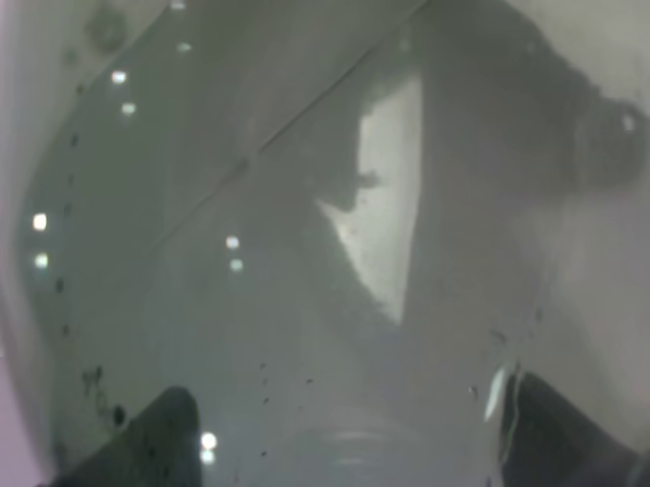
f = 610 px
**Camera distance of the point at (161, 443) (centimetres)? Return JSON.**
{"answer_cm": 10}

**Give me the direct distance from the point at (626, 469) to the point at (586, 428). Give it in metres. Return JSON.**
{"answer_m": 0.01}

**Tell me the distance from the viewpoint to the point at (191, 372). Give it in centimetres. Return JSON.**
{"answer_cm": 16}

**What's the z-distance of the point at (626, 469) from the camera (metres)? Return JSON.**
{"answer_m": 0.08}

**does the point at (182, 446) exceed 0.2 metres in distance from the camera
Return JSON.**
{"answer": false}

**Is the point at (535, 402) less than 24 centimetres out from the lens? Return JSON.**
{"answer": true}

